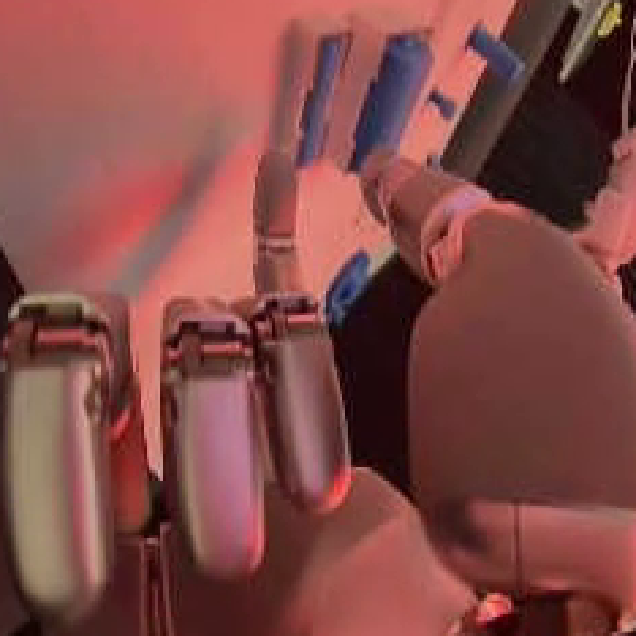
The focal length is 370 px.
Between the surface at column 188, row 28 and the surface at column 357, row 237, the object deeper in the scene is the surface at column 357, row 237.
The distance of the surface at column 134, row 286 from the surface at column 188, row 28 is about 3.4 inches.
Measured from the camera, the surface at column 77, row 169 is 3.6 inches away.
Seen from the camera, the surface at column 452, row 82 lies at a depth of 10.1 inches.
